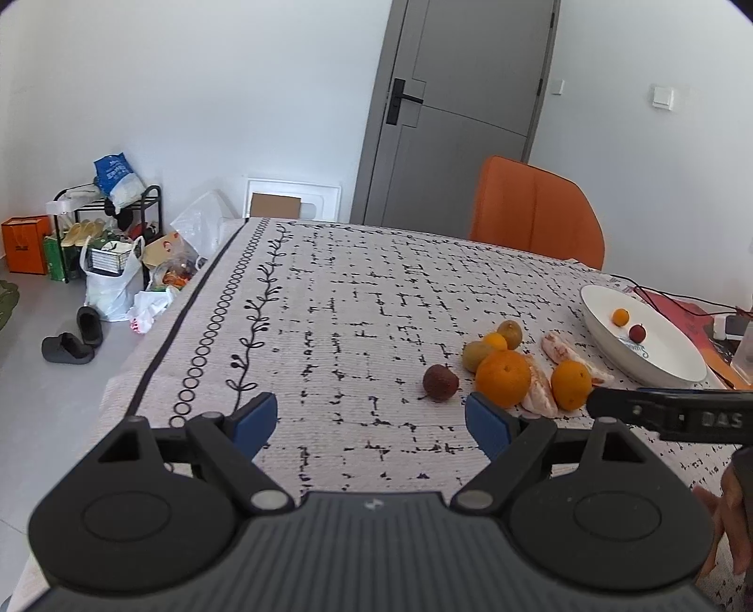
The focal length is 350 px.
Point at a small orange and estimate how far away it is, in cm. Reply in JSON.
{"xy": [503, 374], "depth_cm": 22.4}
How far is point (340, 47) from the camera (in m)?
1.272
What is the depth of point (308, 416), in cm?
20.2
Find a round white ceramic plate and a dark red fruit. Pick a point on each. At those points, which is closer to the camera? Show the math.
Round white ceramic plate: at (665, 360), depth ≈ 33.7 cm
Dark red fruit: at (440, 383), depth ≈ 22.9 cm
Comparison: 22.9 < 33.7
Answer: dark red fruit
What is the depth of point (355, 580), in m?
0.040
